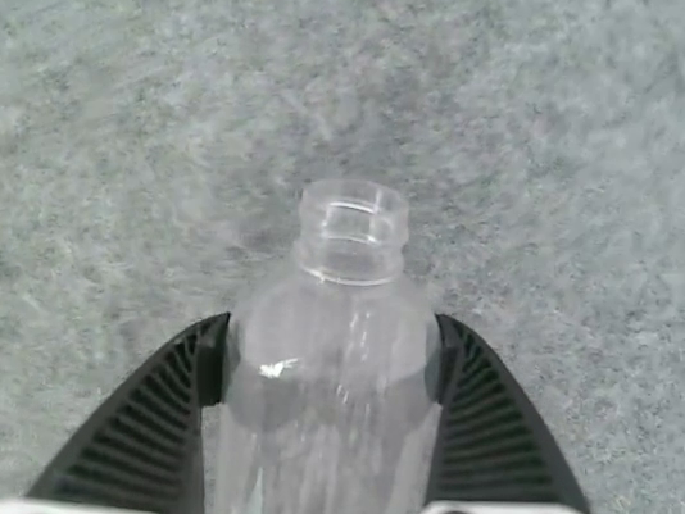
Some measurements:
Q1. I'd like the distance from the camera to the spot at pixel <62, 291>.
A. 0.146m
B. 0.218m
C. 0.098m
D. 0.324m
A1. B. 0.218m

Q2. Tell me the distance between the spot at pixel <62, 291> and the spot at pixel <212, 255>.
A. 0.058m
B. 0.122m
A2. A. 0.058m

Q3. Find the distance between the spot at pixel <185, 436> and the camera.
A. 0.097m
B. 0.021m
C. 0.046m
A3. A. 0.097m

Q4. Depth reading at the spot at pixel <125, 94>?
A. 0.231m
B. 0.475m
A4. A. 0.231m

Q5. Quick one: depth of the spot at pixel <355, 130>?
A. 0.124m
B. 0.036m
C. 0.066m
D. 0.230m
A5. D. 0.230m

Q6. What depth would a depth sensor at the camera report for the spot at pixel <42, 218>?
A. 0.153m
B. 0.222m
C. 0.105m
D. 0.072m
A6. B. 0.222m

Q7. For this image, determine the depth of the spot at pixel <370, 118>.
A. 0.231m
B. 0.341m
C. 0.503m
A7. A. 0.231m

